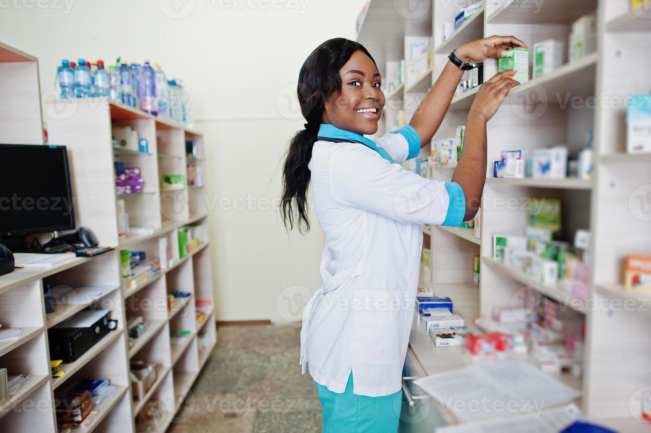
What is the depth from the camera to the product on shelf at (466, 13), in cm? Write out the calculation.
Edges: (454, 23), (482, 0)
Real span across the line of sight: about 12.5 cm
Span in pixels = sqrt((482 - 454)^2 + (23 - 0)^2) = 36 px
Focal length: about 410 px
Depth = focal length * real span / span in pixels = 410 * 12.5 / 36 = 142.4 cm
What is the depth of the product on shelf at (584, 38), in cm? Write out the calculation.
Edges: (582, 16), (582, 57)
Real span across the line of sight: about 6.3 cm
Span in pixels = 57 - 16 = 41 px
Depth = focal length * real span / span in pixels = 410 * 6.3 / 41 = 63.0 cm
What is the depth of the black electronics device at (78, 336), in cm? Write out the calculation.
Edges: (50, 357), (116, 320)
Real span across the line of sight: about 34.8 cm
Span in pixels = sqrt((116 - 50)^2 + (357 - 320)^2) = 76 px
Depth = focal length * real span / span in pixels = 410 * 34.8 / 76 = 187.7 cm
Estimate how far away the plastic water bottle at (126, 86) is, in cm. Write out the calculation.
Edges: (125, 60), (128, 105)
Real span across the line of sight: about 27.9 cm
Span in pixels = sqrt((128 - 125)^2 + (105 - 60)^2) = 45 px
Depth = focal length * real span / span in pixels = 410 * 27.9 / 45 = 254.2 cm
